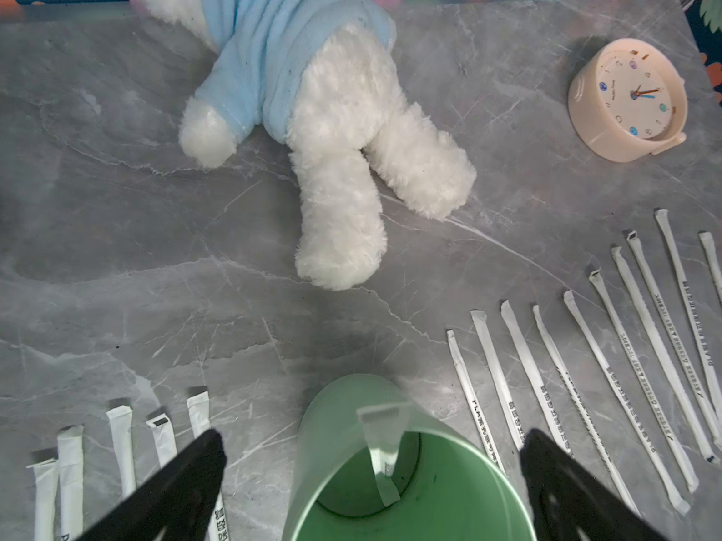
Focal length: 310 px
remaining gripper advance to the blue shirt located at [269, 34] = 7.1 in
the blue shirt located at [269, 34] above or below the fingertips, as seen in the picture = Above
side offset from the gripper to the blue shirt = Left 2.8 in
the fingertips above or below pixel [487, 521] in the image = Above
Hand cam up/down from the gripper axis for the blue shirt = Up
